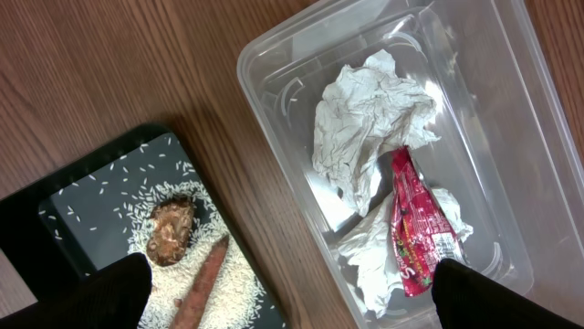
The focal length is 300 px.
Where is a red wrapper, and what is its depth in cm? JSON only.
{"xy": [422, 233], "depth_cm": 27.2}
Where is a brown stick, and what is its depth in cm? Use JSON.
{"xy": [189, 314], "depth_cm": 28.7}
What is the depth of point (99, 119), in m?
0.29
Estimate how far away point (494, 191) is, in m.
0.31
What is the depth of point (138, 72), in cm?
28.6
